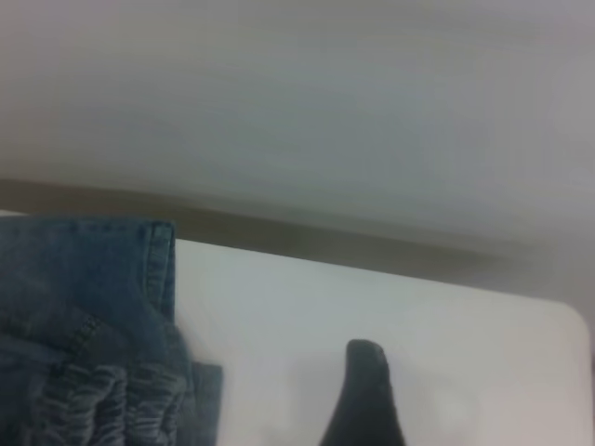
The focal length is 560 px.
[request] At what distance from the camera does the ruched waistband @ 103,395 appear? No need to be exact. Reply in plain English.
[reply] The z-distance from the camera to the ruched waistband @ 103,395 is 0.47 m.
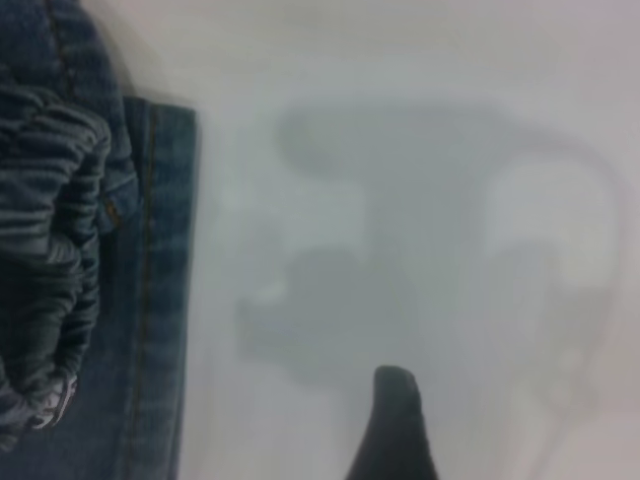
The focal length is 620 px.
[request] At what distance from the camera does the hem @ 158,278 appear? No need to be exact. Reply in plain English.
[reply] The z-distance from the camera to the hem @ 158,278 is 0.26 m.
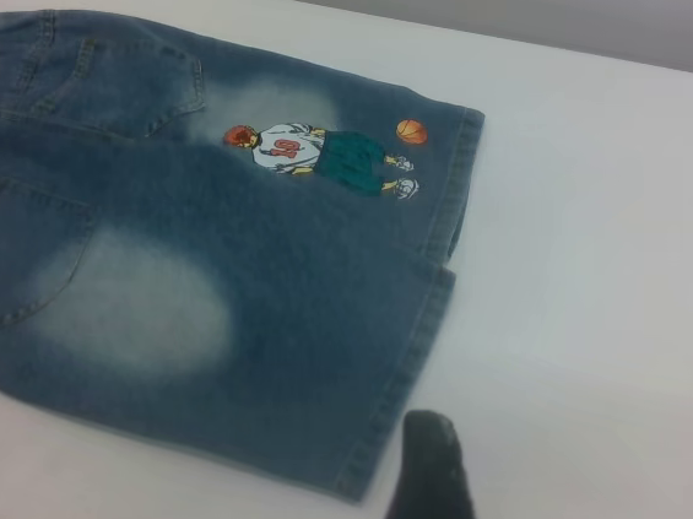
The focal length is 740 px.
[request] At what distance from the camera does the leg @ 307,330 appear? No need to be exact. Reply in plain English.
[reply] The z-distance from the camera to the leg @ 307,330 is 0.49 m.
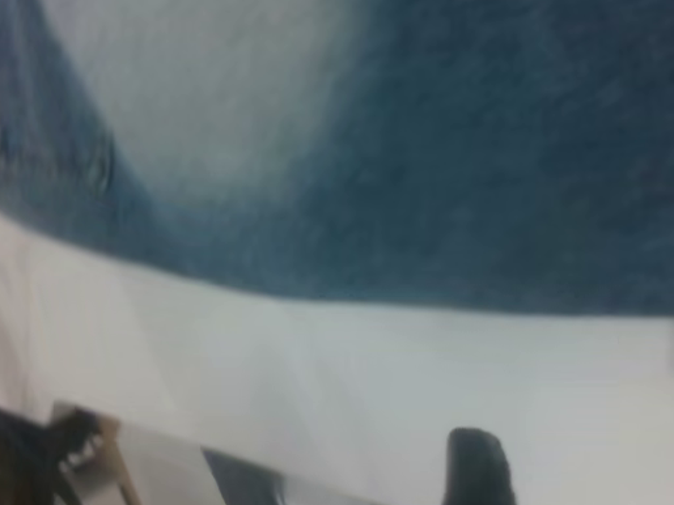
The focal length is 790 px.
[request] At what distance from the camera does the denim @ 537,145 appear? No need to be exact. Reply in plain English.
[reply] The z-distance from the camera to the denim @ 537,145 is 0.16 m.
